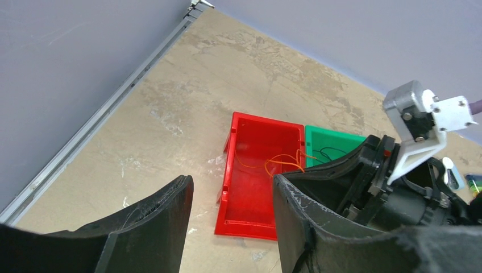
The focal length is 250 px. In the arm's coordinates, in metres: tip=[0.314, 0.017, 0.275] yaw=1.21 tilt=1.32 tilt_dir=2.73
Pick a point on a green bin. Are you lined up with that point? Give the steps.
Green bin: at (330, 143)
Going straight down, the gripper lands at: (201, 233)
Gap right in the image ≈ 0.205 m
Gap up in the image ≈ 0.144 m
Image right, in the arm's axes = (cos(yaw), sin(yaw)) = (cos(1.21), sin(1.21)) = (0.353, 0.936)
Image up, in the arm's axes = (-sin(yaw), cos(yaw)) = (-0.936, 0.353)
Move = gap right × image right + gap up × image up = 0.205 × (0.353, 0.936) + 0.144 × (-0.936, 0.353) = (-0.062, 0.243) m
Goal = tip + move = (0.314, 0.017) + (-0.062, 0.243) = (0.252, 0.260) m
Distance to move = √((-0.062)² + 0.243²) = 0.251 m
Lined up (within 0.02 m)? 0.251 ≥ 0.02, so no
